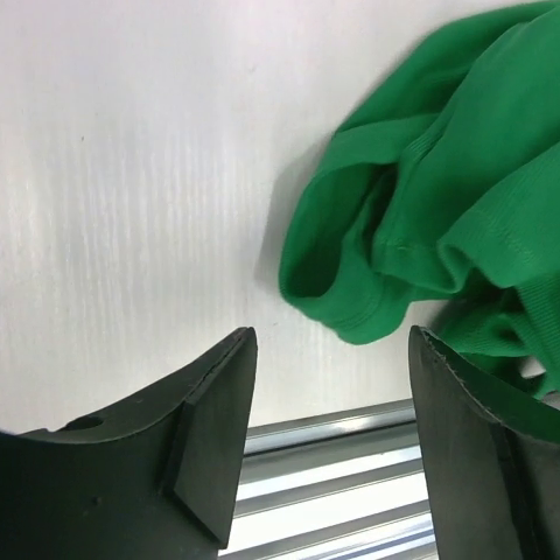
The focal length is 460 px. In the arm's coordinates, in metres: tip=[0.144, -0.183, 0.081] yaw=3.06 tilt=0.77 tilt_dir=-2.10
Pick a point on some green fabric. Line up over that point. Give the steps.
Green fabric: at (512, 177)
Spot straight below the gripper: (287, 306)
Offset right in the image ~ 0.077 m
Offset up in the image ~ 0.051 m
Image right, in the arm's axes = (cos(yaw), sin(yaw)) = (cos(3.06), sin(3.06)) = (-0.997, 0.082)
Image up, in the arm's axes = (-sin(yaw), cos(yaw)) = (-0.082, -0.997)
Move = offset right * image right + offset up * image up = 0.077 * (-0.997, 0.082) + 0.051 * (-0.082, -0.997) = (-0.081, -0.045) m
Goal = tip + move = (0.144, -0.183) + (-0.081, -0.045) = (0.063, -0.228) m
Distance to move = sqrt((-0.081)**2 + (-0.045)**2) = 0.093 m
Lined up before the move (within 0.02 m)? 0.093 >= 0.02, so no
